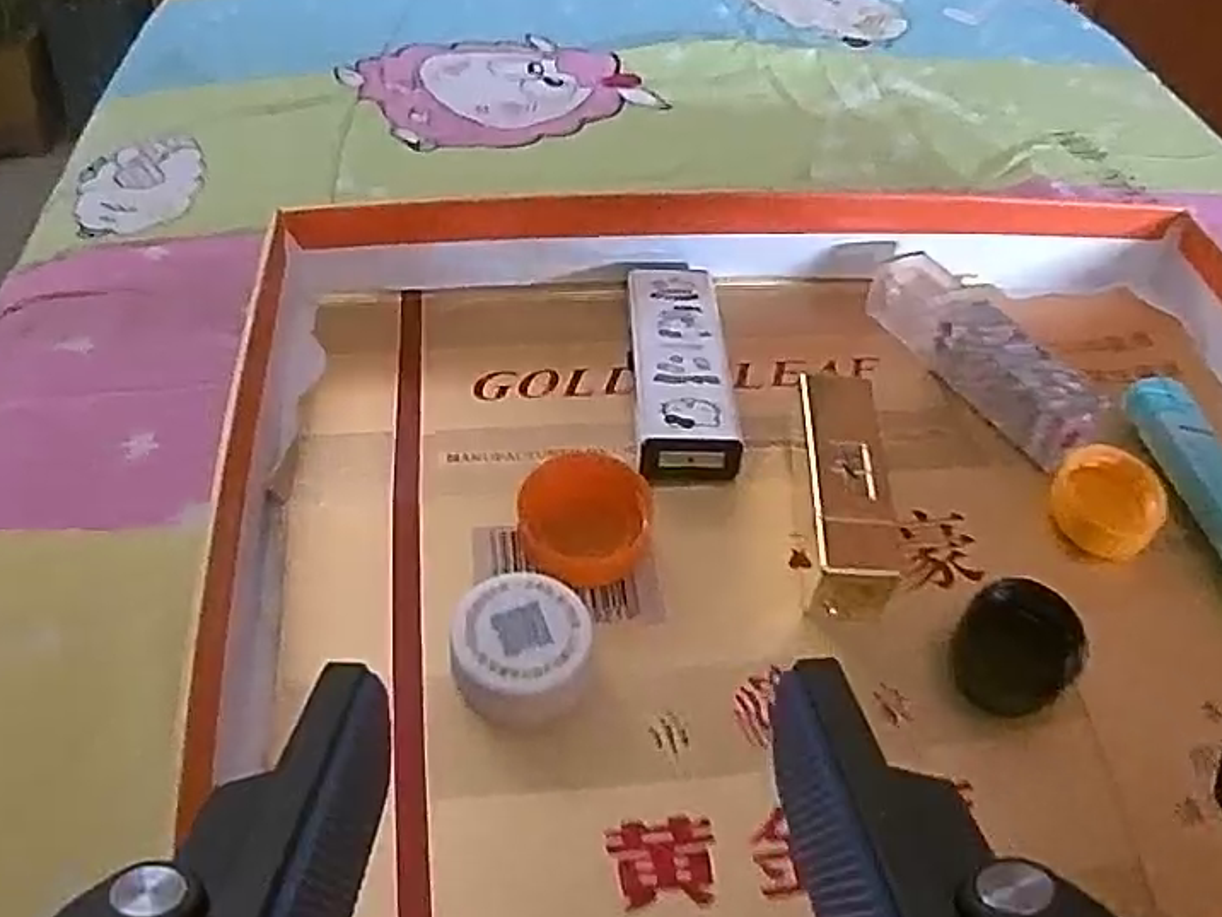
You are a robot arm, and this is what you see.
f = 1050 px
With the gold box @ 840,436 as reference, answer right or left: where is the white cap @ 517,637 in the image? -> Left
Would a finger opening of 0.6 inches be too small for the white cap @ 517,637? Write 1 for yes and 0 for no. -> 1
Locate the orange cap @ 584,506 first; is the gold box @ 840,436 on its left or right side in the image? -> Right
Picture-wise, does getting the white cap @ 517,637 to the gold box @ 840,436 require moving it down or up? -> Up
